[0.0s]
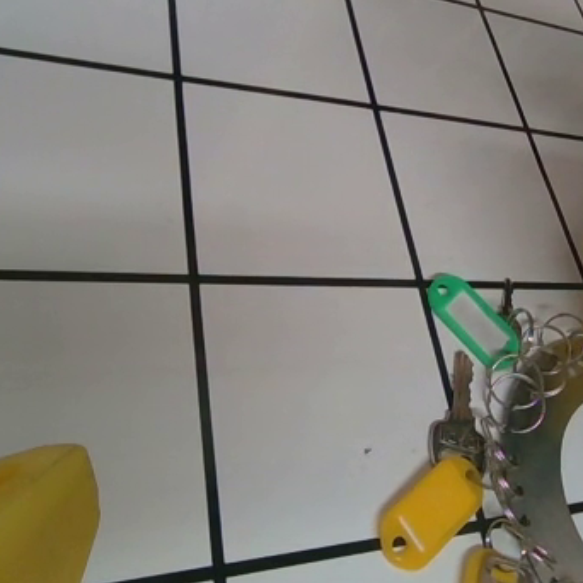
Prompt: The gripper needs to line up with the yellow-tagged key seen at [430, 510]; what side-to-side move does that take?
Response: right: 2.4cm

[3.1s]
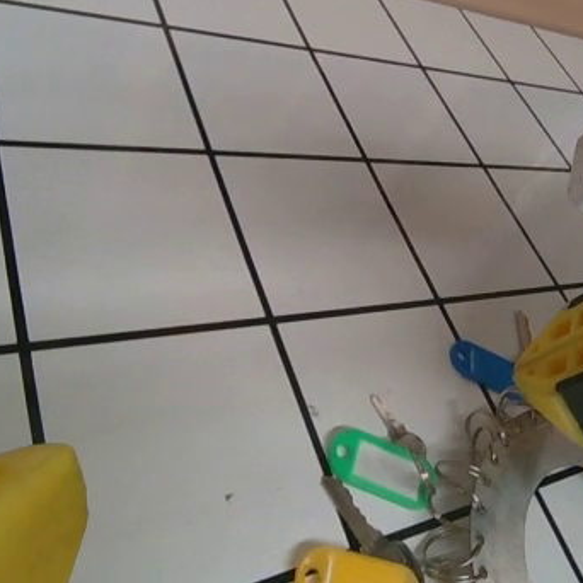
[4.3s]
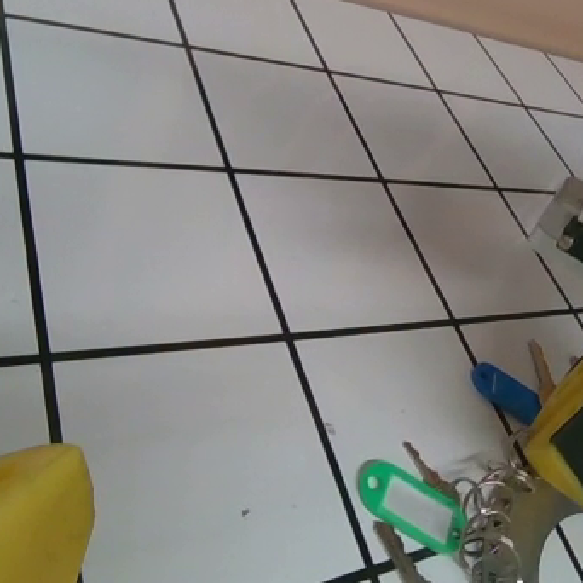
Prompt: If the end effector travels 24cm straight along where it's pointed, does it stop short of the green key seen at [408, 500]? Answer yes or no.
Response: no

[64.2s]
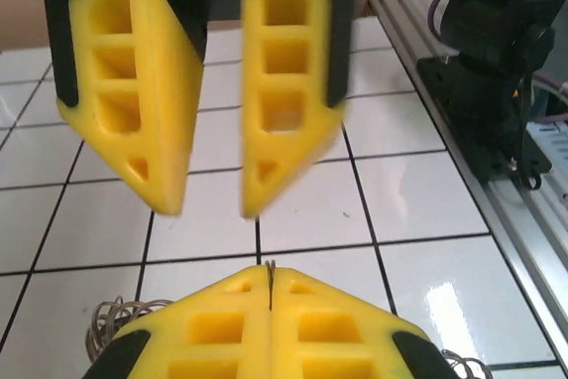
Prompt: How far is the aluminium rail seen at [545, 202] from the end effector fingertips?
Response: 35.7cm

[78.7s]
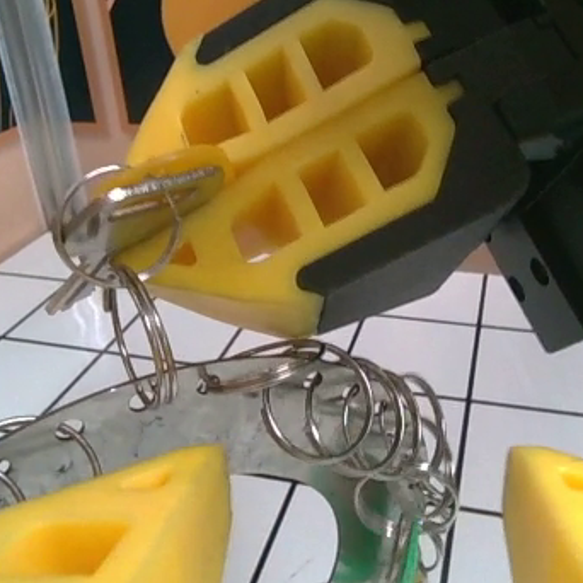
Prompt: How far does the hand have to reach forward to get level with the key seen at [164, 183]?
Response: 2.3cm

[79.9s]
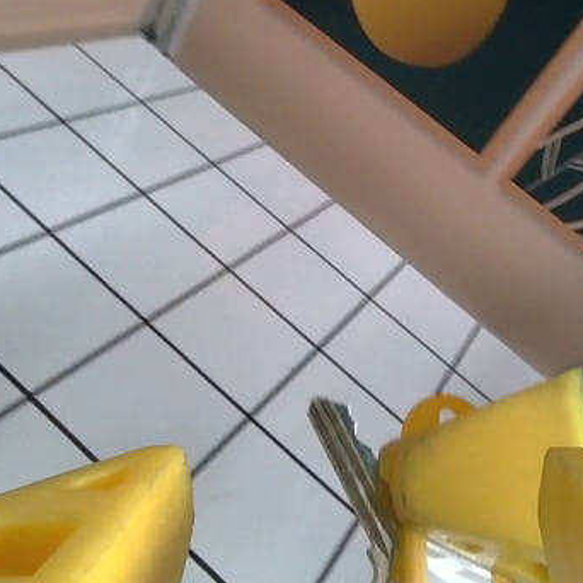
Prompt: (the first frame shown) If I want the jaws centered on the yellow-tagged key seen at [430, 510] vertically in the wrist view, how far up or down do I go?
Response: down: 12.3cm

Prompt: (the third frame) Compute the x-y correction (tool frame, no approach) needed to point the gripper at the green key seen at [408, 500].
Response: right: 1.9cm; down: 14.6cm

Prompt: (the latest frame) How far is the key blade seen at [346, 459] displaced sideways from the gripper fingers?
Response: left: 0.3cm

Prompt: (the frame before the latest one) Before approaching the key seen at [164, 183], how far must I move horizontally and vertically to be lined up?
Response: left: 3.0cm; up: 3.5cm

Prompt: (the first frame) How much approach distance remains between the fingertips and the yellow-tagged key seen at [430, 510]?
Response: 10.2cm

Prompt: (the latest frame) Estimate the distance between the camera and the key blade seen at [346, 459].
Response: 12.5cm

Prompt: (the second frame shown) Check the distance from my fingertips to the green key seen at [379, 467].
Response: 19.1cm

